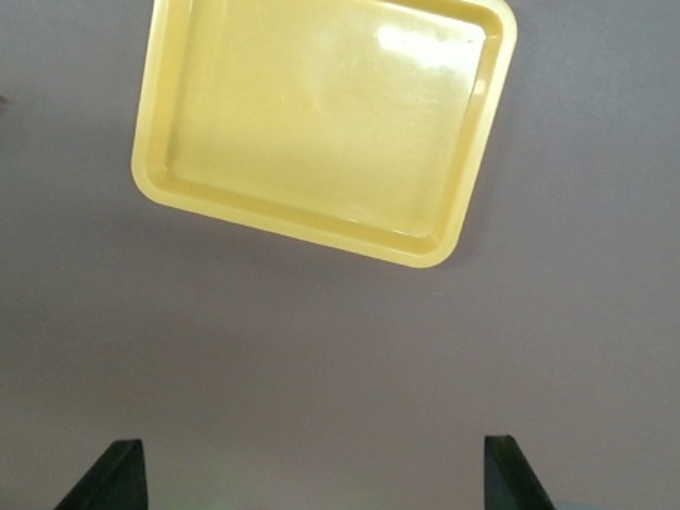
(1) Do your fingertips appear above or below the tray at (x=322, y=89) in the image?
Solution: below
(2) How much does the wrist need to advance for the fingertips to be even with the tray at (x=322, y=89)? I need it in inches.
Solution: about 16.6 inches
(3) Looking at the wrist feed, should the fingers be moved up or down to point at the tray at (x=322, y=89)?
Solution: up
